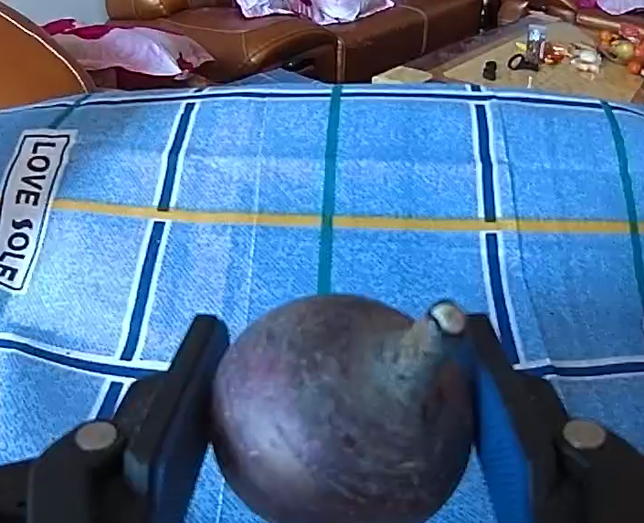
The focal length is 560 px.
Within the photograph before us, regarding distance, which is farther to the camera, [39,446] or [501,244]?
[501,244]

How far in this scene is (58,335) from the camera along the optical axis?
22.5cm

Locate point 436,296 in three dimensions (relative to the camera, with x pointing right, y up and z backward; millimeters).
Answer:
(49, -16, -240)

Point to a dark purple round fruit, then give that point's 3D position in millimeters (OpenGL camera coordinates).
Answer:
(343, 416), at (3, -24, -83)

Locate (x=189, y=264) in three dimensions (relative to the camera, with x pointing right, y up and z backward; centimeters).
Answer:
(-5.9, -0.2, -24.7)

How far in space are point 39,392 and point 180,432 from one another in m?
0.15

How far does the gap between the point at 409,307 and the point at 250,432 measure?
0.16m

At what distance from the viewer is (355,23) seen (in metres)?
2.18

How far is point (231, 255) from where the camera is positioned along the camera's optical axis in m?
0.25

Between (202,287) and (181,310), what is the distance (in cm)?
1.4

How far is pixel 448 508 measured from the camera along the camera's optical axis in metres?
0.17

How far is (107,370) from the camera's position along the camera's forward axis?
214mm

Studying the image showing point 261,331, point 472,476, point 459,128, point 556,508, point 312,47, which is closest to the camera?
point 556,508

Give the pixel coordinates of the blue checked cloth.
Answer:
(356, 156)

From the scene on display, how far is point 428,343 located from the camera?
0.09m

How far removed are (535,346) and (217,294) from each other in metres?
0.14

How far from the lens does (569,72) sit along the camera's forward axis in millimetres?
1500

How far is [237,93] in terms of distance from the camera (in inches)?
11.45
